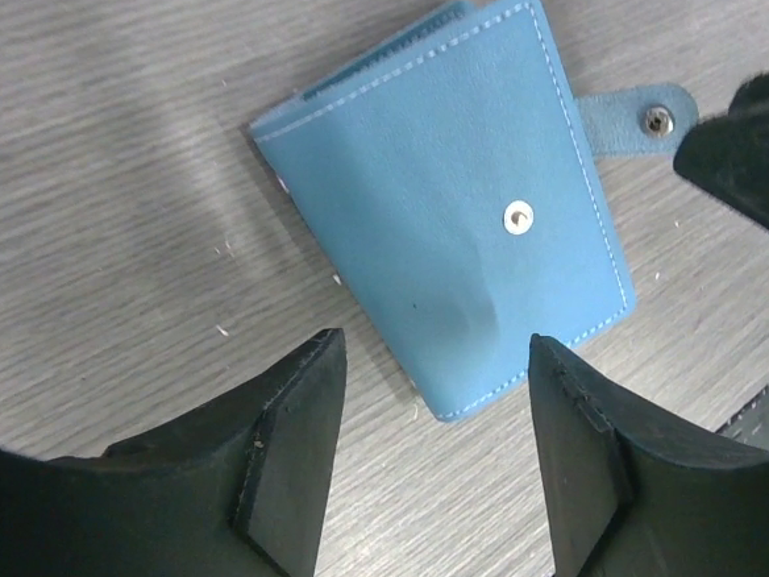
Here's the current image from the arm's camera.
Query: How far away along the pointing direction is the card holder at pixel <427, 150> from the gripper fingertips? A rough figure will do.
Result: Approximately 4 cm
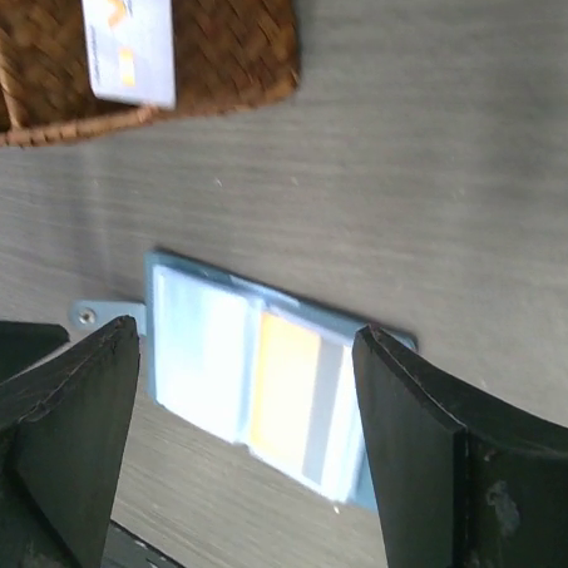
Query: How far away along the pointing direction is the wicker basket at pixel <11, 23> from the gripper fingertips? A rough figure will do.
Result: Approximately 14 cm
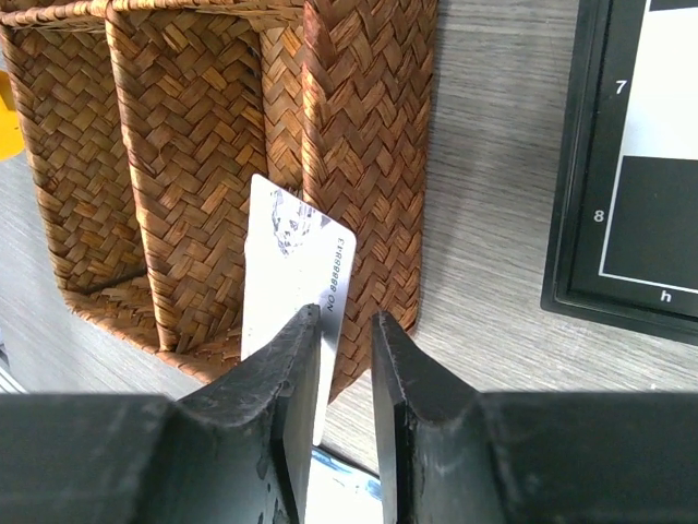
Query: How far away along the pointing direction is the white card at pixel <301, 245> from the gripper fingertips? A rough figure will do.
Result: Approximately 2 cm
